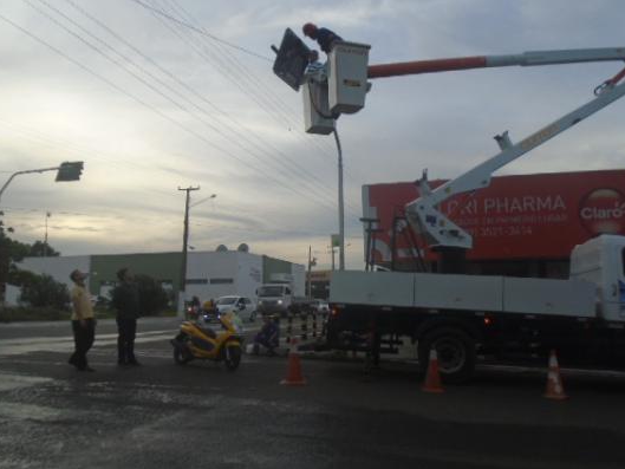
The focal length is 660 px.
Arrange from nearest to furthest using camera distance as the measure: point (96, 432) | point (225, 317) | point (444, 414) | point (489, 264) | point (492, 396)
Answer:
point (96, 432) < point (444, 414) < point (492, 396) < point (225, 317) < point (489, 264)

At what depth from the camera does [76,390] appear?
941 cm

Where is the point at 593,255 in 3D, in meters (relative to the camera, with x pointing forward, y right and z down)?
(11.72, 5.02, 0.38)

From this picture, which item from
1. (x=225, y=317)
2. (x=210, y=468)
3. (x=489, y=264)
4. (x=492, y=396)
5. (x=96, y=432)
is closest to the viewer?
(x=210, y=468)

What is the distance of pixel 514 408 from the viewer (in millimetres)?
8879

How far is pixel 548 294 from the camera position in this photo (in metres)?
11.0

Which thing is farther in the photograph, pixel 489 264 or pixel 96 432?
pixel 489 264

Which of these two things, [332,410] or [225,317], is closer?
[332,410]

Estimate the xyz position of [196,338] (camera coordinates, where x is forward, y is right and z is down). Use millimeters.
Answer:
(12667, -2196, 1973)

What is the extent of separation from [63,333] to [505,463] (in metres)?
19.4

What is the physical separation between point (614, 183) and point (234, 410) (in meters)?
18.5

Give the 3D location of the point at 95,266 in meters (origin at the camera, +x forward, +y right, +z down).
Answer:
(75.03, -24.37, 3.57)

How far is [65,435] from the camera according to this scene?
6.75 m

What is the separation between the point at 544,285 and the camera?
432 inches

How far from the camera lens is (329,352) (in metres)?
15.7

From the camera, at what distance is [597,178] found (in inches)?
884

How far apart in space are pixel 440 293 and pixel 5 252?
3547 cm

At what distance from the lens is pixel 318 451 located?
20.5ft

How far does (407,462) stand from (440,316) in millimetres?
5412

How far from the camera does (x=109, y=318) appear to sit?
143ft

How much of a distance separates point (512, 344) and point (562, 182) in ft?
43.4

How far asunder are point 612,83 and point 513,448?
32.7 ft
